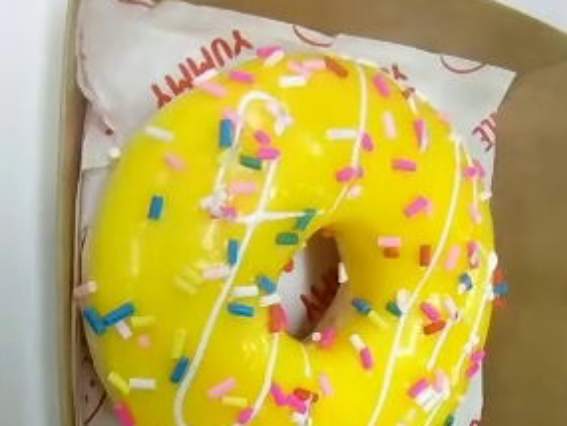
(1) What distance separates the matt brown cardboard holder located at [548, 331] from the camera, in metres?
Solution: 0.179
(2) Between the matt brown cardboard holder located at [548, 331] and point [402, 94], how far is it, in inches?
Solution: 3.1
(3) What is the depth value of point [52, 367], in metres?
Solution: 0.140
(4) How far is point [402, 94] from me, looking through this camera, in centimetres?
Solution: 14.2
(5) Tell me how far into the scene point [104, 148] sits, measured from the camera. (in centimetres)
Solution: 13.4
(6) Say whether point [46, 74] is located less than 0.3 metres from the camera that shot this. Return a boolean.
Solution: True
